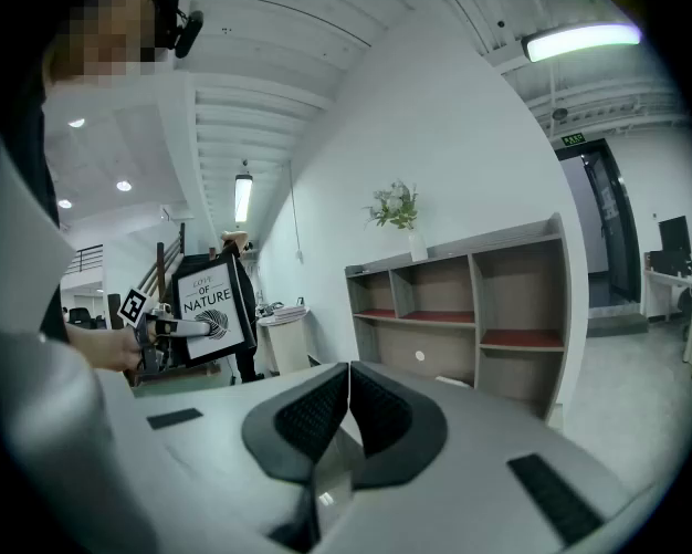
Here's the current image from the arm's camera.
(1) What's the depth to the spot at pixel (291, 356) in feet?
Solution: It's roughly 4.3 feet from the lens.
(2) How far away from the viewer does the spot at pixel (192, 269) sit in feet?
Solution: Somewhere near 1.0 feet.
(3) The spot at pixel (303, 362) is how far from the spot at pixel (305, 188) in feet?
Solution: Roughly 5.5 feet.
(4) For this image, is the camera closer to the spot at pixel (332, 296) or not, when compared with the spot at pixel (209, 234)?
Solution: yes
(5) closer one? the spot at pixel (303, 362) / the spot at pixel (232, 170)
Solution: The spot at pixel (303, 362) is the nearer one.
(6) Report the depth value at the spot at pixel (305, 188). Give it in feet.
Solution: Maybe 5.1 feet.
